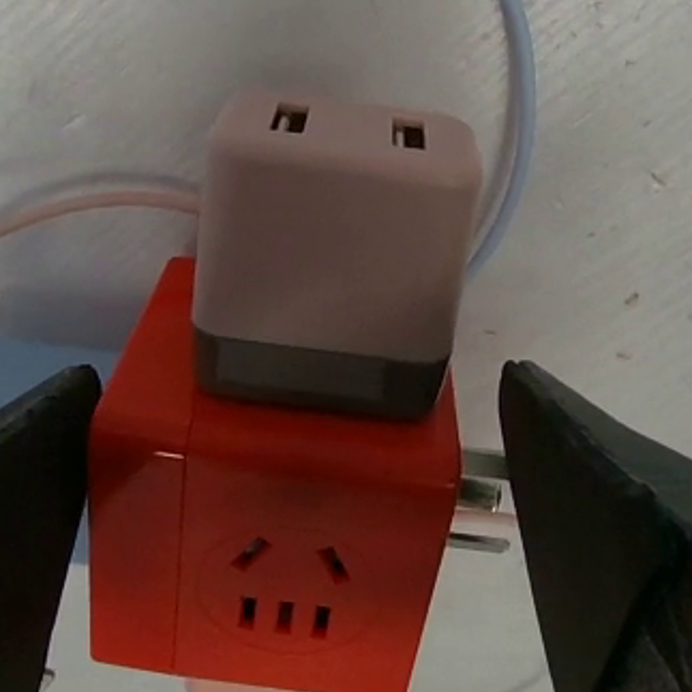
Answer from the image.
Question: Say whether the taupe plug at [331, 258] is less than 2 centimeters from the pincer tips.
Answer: No.

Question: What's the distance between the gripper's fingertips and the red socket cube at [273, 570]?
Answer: 34 millimeters.

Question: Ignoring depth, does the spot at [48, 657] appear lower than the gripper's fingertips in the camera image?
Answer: Yes.

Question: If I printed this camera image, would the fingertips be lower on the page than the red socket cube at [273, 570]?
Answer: No.

